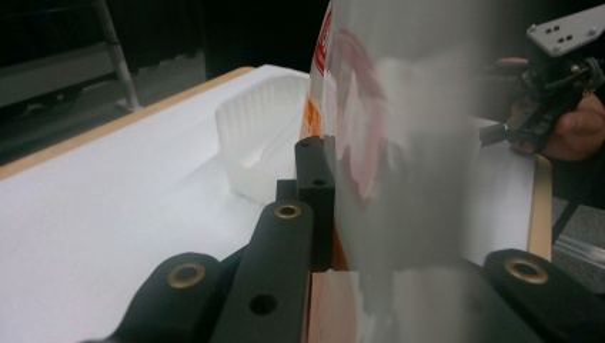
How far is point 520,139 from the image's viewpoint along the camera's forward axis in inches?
13.31

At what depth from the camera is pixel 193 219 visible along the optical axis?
31.1 cm

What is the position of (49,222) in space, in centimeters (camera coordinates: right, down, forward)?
(-24.7, 4.9, 29.9)

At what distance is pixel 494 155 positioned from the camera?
1.389ft

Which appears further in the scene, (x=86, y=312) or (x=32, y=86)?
(x=32, y=86)

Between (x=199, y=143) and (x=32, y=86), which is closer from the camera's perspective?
(x=199, y=143)

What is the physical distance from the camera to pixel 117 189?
33.9 cm

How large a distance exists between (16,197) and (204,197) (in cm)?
19.4

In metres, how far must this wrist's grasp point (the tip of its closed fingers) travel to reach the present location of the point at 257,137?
0.285

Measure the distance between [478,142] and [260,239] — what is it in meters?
0.396

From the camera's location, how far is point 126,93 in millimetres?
1760

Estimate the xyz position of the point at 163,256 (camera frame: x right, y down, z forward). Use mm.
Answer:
(-124, 75, 274)

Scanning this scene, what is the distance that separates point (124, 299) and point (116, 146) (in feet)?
0.773

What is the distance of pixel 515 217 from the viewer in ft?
1.104

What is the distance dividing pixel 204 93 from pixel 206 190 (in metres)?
0.262

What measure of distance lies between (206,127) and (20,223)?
0.765 ft

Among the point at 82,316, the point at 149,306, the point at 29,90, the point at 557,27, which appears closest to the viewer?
the point at 149,306

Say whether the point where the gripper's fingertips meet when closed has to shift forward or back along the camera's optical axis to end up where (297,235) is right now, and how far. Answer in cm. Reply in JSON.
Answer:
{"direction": "back", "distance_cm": 4.1}

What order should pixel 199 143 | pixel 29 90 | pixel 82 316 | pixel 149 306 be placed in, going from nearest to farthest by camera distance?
pixel 149 306 < pixel 82 316 < pixel 199 143 < pixel 29 90

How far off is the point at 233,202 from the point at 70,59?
1550mm

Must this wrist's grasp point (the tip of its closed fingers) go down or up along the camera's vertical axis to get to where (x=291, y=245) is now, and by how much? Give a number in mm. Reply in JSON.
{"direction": "down", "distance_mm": 20}

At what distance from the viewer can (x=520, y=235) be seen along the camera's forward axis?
316mm

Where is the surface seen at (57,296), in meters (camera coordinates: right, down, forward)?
(-0.192, 0.098, 0.241)

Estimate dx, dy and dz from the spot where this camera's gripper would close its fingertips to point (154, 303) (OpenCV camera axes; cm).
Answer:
(-2.9, 2.7, -5.6)

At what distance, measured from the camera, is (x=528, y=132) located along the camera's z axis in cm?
33.1

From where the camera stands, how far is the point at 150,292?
2.10 inches

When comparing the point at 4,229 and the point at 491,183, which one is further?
the point at 491,183
